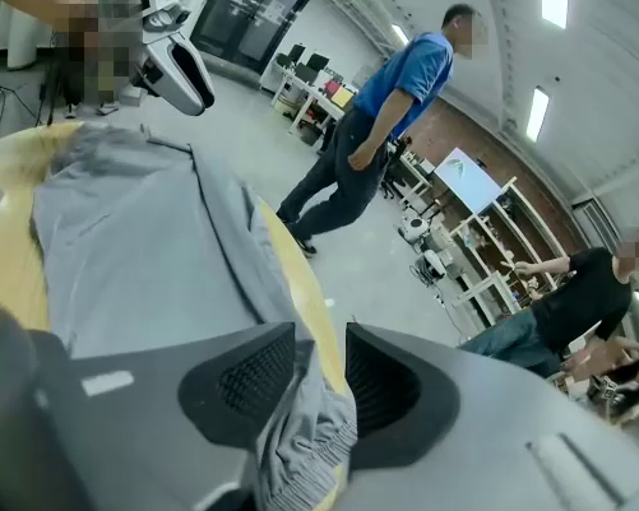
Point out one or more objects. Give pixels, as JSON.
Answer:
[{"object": "pants", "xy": [133, 258]}]

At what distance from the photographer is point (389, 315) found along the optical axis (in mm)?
1553

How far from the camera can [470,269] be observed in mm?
3401

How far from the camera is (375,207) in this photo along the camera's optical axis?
2.915 m

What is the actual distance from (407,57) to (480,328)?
3.887m

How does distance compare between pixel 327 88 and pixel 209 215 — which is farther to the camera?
pixel 327 88

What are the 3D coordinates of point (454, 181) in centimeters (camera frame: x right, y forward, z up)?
(275.1, 326.1, 143.5)

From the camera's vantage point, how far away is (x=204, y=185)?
226 millimetres

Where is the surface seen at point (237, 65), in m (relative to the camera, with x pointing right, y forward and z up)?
(-1.936, 3.030, 4.319)

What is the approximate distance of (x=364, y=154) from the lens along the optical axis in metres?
0.755

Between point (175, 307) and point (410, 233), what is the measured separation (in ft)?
9.882

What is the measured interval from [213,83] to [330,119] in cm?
230.5

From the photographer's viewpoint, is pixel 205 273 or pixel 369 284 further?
pixel 369 284

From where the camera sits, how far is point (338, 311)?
1.269 metres

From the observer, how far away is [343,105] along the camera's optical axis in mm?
1955

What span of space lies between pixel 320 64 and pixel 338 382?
3.795 metres

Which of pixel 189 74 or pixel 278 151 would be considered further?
pixel 278 151

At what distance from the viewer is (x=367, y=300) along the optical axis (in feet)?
4.944
